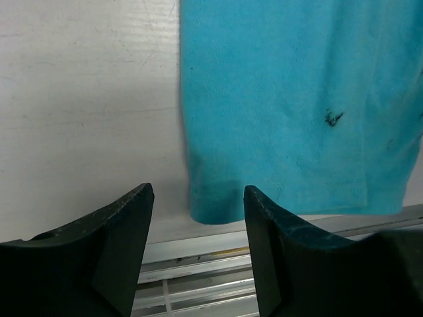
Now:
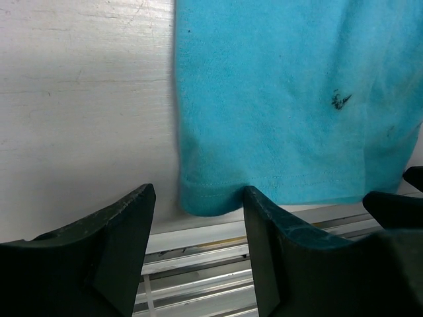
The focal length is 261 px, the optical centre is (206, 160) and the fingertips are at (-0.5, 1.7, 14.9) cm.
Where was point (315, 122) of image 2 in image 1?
[311, 138]
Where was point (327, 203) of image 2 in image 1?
[329, 213]
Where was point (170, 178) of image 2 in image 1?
[181, 192]
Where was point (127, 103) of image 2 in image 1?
[143, 128]
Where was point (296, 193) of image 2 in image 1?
[298, 204]
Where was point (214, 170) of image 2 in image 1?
[219, 183]
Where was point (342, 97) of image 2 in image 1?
[335, 115]
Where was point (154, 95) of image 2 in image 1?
[165, 121]
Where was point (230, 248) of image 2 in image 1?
[241, 257]
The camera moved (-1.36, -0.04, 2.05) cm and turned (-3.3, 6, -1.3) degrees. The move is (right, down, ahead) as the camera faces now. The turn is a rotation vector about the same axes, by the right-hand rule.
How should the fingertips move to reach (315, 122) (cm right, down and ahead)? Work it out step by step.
Match in image 1: (311, 138)
Lens distortion: small
Corrected for the turn = (311, 138) rotated by (3.3, -6, 1.3) degrees = (282, 126)
Shift in x = 282 - 315 = -33 px
Pixels from centre = 282 - 206 = 76 px
Depth = (focal length * move right - pixels from centre * move ahead) / shift = (261 * (-1.36) - 76 * 2.05) / (-33) = (-354.96 - 155.8) / (-33) = -510.76 / (-33) = 15.5 cm
Right of the camera = (x - centre x) * depth / focal length = (315 - 206) * 15.5 / 261 = 6.5 cm
Down from the camera = (y - centre y) * depth / focal length = (122 - 160) * 15.5 / 261 = -2.3 cm
From the fingertips = (right, down, depth) - fingertips = (6.5, -2.3, 15.5) - (-0.5, 1.7, 14.9) = (7.0, -4.0, 0.6) cm
Would the fingertips close on that exact spot? no
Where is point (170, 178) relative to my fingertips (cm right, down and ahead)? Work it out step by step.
Match in image 1: (181, 192)
Lens distortion: small
Corrected for the turn = (181, 192) rotated by (3.3, -6, 1.3) degrees = (153, 176)
Shift in x = 153 - 170 = -17 px
Pixels from centre = 153 - 206 = -53 px
Depth = (focal length * move right - pixels from centre * move ahead) / shift = (261 * (-1.36) - (-53) * 2.05) / (-17) = (-354.96 - (-108.65)) / (-17) = -246.31 / (-17) = 14.5 cm
Right of the camera = (x - centre x) * depth / focal length = (170 - 206) * 14.5 / 261 = -2.0 cm
Down from the camera = (y - centre y) * depth / focal length = (178 - 160) * 14.5 / 261 = 1.0 cm
From the fingertips = (right, down, depth) - fingertips = (-2.0, 1.0, 14.5) - (-0.5, 1.7, 14.9) = (-1.5, -0.7, -0.4) cm
Would the fingertips close on that exact spot? yes
